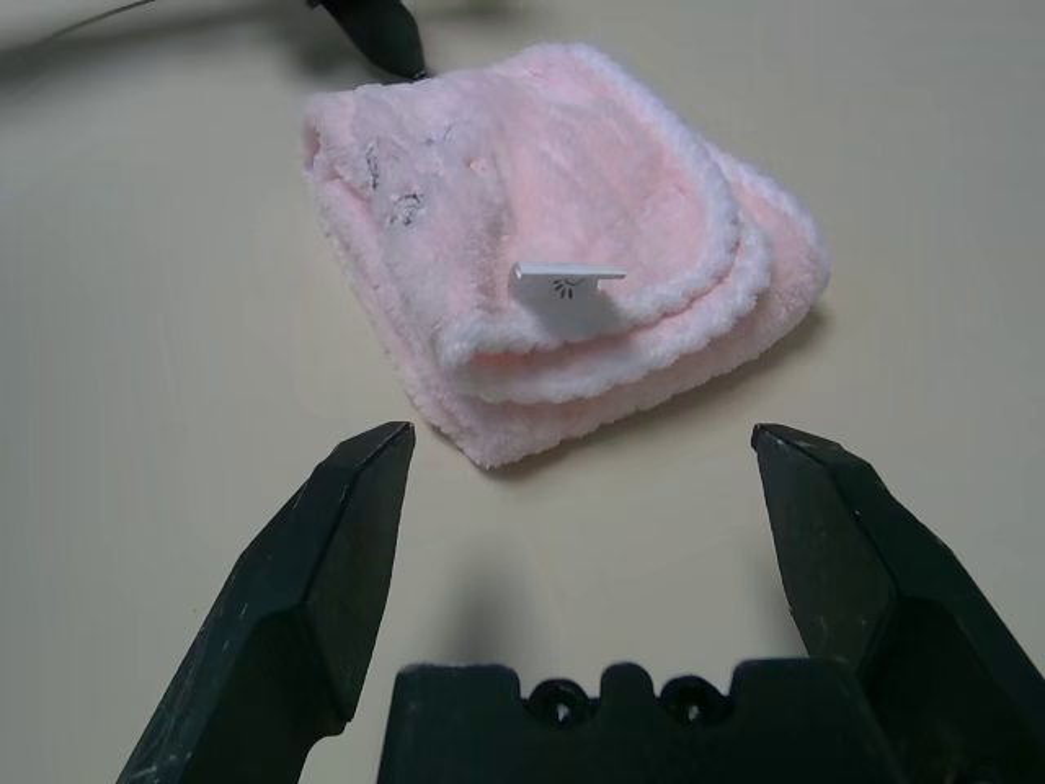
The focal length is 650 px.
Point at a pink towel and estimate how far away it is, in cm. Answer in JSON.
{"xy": [531, 159], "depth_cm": 21.3}
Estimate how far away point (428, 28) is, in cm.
36.0
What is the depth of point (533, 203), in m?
0.20
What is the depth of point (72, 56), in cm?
33.1
